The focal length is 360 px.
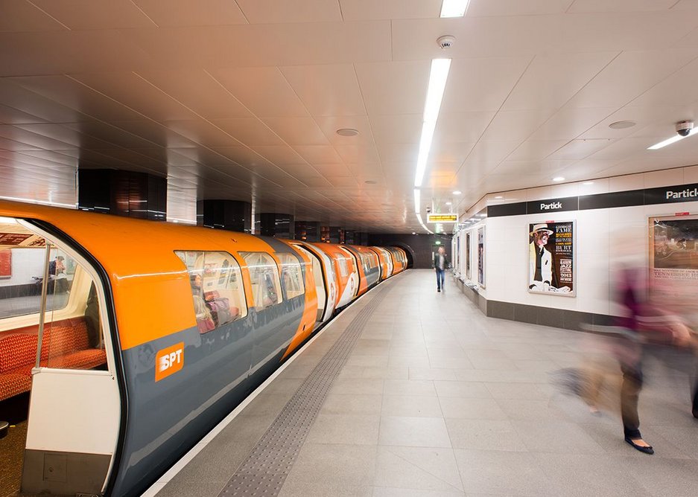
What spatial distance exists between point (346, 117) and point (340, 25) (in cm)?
182

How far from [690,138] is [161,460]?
7.24 metres

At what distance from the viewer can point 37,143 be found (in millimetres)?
5672

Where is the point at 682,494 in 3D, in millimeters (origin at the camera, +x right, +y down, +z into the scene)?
(2473, 1824, 2693)

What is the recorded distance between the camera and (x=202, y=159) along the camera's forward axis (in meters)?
6.46

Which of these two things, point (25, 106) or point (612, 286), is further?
point (612, 286)

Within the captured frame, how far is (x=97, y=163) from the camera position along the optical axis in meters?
6.74

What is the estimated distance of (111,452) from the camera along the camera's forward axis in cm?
231

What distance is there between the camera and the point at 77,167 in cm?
708

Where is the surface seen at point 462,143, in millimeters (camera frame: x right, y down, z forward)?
(1723, -1582, 5496)

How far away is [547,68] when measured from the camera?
321 centimetres

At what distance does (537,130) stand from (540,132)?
4.6 inches

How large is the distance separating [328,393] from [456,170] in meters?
5.06

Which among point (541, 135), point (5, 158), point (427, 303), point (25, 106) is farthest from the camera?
point (427, 303)

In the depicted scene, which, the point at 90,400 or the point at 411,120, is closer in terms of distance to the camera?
the point at 90,400

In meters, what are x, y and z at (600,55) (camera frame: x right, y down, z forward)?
(2.08, -1.59, 3.00)

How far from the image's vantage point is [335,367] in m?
5.34

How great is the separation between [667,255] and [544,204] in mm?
2643

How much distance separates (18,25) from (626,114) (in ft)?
19.2

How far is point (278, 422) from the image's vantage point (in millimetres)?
3594

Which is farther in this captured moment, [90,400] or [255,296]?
[255,296]

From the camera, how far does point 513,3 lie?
7.82 ft

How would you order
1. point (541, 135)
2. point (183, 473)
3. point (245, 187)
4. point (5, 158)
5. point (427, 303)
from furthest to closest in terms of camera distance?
point (427, 303)
point (245, 187)
point (5, 158)
point (541, 135)
point (183, 473)
